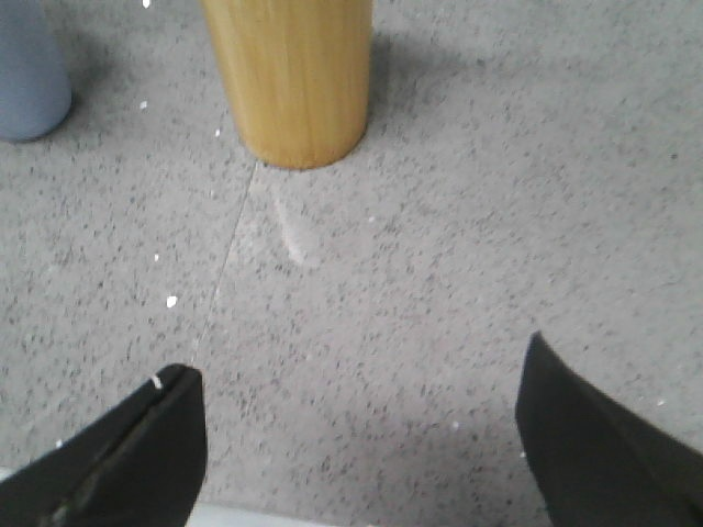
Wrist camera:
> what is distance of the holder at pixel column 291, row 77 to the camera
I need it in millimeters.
252
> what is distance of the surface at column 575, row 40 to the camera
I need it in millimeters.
360
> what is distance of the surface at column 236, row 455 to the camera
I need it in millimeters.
243
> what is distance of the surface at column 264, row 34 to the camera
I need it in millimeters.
230
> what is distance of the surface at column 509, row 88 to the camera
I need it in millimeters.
341
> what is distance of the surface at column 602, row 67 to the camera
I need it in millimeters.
348
